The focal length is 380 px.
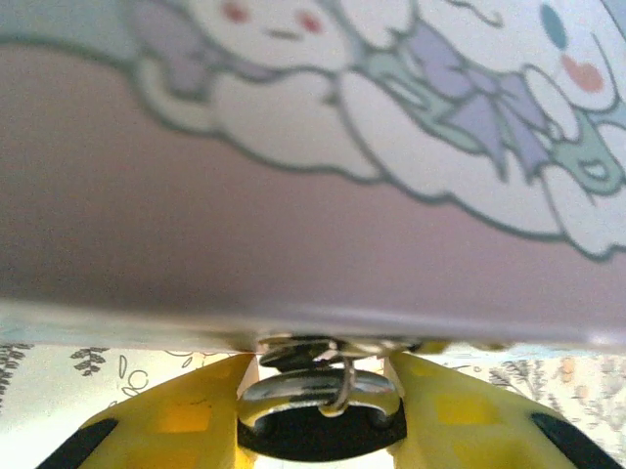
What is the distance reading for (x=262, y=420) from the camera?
7.3cm

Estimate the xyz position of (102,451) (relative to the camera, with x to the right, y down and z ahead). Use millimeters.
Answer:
(-32, 32, 56)

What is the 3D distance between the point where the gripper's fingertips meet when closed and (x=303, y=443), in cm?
2.3

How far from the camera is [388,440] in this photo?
7.4 centimetres

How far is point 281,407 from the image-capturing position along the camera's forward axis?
0.070m

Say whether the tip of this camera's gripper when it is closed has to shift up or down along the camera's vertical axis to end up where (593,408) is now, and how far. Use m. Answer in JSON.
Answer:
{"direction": "down", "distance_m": 0.066}

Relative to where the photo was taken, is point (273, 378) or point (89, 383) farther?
point (89, 383)

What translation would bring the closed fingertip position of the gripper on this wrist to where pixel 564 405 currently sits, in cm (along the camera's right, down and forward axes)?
(13.4, 5.9, 11.2)

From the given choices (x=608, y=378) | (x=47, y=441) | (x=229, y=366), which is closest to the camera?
(x=229, y=366)

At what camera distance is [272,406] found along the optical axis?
0.230ft

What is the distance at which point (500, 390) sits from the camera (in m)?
0.071

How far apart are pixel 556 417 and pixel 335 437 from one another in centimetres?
3.9

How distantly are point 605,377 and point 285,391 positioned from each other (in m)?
0.238

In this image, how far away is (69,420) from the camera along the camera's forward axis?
112mm

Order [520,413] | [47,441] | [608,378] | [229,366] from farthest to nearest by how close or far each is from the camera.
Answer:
[608,378]
[47,441]
[229,366]
[520,413]

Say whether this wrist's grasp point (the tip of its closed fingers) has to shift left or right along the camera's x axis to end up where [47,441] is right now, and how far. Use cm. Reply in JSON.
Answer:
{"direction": "left", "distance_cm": 8.0}

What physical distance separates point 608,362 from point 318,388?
23.4cm

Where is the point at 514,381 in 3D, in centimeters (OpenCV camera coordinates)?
(9.9, 7.4, 19.0)

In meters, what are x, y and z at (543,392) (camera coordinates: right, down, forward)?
(0.120, 0.083, 0.199)

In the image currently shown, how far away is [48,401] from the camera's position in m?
0.110

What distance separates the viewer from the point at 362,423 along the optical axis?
0.247 feet

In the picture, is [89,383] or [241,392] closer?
[241,392]

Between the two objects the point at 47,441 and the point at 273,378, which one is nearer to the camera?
the point at 273,378

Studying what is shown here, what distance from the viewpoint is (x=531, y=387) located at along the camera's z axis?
0.195m

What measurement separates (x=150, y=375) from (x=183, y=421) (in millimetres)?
57

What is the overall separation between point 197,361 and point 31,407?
1.82 inches

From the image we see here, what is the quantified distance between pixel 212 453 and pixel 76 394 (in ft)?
0.268
